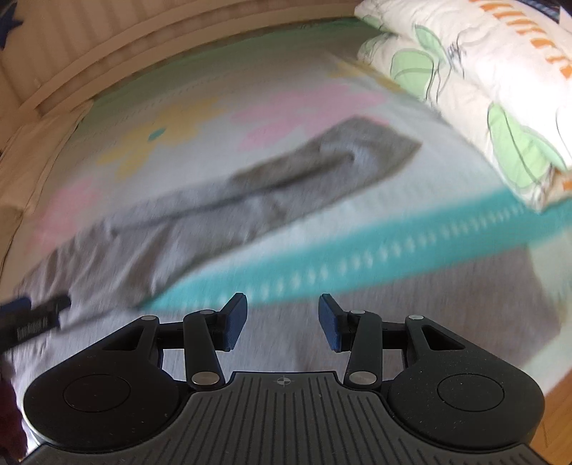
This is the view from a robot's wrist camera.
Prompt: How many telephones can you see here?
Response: There are no telephones in view.

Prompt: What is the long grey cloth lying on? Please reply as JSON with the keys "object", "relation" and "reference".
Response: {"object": "long grey cloth", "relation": "on", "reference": "flower-patterned bed cover"}

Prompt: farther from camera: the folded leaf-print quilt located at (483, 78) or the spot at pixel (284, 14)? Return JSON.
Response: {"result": "spot at pixel (284, 14)"}

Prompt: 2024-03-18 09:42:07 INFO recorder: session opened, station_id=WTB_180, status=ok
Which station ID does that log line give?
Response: WTB_180

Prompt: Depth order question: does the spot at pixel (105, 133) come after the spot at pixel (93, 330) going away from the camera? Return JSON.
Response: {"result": true}

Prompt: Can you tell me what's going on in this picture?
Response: A black robot gripper is held over a bed with a flower-patterned cover, where a long grey cloth is loosely spread out and a puffy leaf-print bundle sits in the top right corner.

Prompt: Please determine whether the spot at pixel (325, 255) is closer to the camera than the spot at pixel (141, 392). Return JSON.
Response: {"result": false}

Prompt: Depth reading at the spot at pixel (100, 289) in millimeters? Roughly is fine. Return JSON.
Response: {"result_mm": 302}

